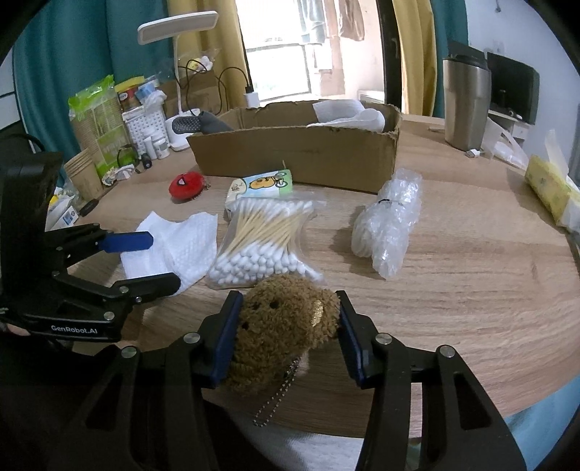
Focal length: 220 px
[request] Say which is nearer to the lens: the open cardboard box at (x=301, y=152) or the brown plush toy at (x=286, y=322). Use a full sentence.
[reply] In this photo, of the open cardboard box at (x=301, y=152) and the brown plush toy at (x=286, y=322), the one closer to the camera is the brown plush toy.
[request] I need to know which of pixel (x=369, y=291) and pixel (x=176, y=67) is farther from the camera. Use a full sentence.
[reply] Seen from the camera, of pixel (x=369, y=291) and pixel (x=176, y=67) the further one is pixel (x=176, y=67).
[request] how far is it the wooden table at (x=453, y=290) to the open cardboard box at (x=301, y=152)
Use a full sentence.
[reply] The Euclidean distance from the wooden table at (x=453, y=290) to the open cardboard box at (x=301, y=152) measures 180 mm.
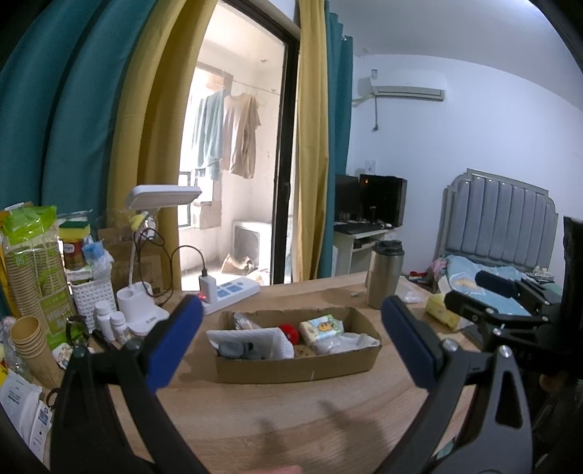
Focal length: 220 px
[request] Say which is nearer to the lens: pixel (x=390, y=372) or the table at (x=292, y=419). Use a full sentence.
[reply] In this photo, of pixel (x=390, y=372) and the table at (x=292, y=419), the one closer to the camera is the table at (x=292, y=419).
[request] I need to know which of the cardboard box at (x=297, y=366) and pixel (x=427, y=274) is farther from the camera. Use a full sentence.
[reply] Seen from the camera, of the cardboard box at (x=297, y=366) and pixel (x=427, y=274) the further one is pixel (x=427, y=274).
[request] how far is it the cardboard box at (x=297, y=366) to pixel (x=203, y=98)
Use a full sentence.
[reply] The Euclidean distance from the cardboard box at (x=297, y=366) to pixel (x=203, y=98) measures 1946 mm.
